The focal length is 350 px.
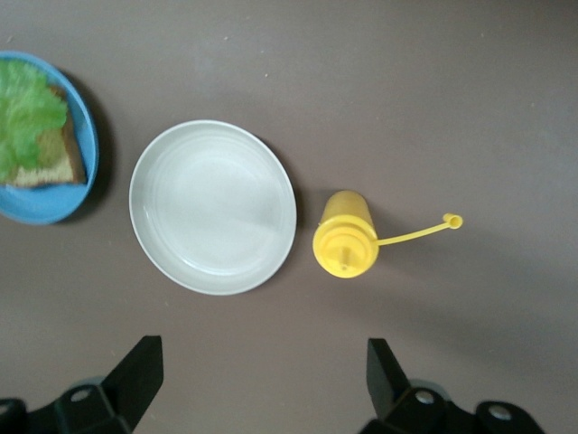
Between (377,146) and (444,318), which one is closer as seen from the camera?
(377,146)

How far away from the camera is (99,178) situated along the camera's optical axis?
1.438 ft

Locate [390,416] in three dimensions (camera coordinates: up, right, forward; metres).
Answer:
(-0.054, 0.027, 0.095)

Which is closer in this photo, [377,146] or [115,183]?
[377,146]

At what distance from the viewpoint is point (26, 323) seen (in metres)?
0.511

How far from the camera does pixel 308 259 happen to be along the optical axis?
411 mm

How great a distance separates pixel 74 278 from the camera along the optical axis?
47.9 centimetres

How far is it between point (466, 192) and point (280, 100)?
0.218 m

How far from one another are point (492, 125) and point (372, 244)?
20.8 centimetres

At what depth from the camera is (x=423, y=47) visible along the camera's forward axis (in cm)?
34.1

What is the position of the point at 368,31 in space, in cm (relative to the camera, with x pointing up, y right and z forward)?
(18.7, 7.8, 34.6)

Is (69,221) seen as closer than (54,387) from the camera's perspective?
Yes

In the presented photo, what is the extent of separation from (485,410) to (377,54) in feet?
1.100

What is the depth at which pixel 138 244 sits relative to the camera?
0.448 meters

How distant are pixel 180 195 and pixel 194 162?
4.5 cm

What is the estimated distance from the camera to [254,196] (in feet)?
1.308

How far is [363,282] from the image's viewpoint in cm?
40.4
